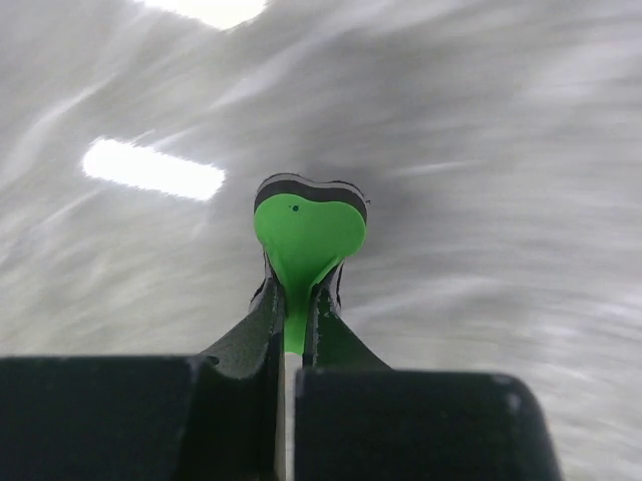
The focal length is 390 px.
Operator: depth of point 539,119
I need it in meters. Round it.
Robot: Close to 0.19 m.
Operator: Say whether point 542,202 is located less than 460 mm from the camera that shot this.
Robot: Yes
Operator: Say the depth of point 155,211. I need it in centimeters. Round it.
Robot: 19 cm or so.
